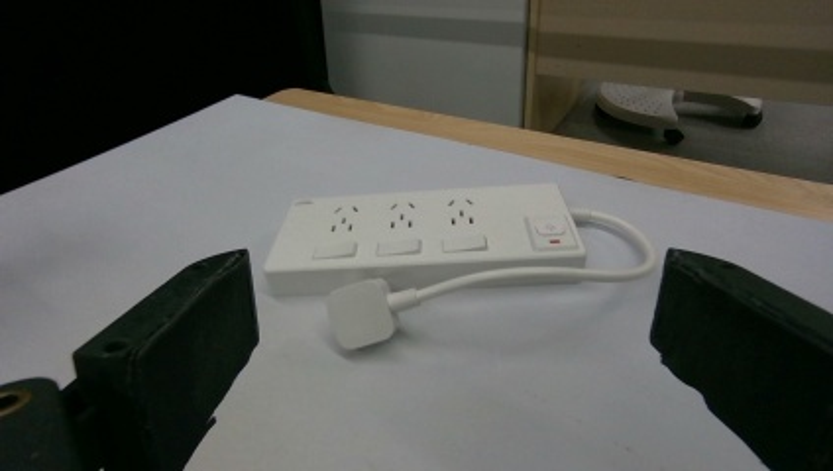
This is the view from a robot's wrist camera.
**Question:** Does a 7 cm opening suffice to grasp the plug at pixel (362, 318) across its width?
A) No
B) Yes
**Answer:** B) Yes

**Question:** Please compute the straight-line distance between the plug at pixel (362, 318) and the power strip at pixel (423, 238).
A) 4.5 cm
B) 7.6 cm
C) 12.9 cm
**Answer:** B) 7.6 cm

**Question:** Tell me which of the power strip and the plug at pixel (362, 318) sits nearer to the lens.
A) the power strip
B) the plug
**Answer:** B) the plug

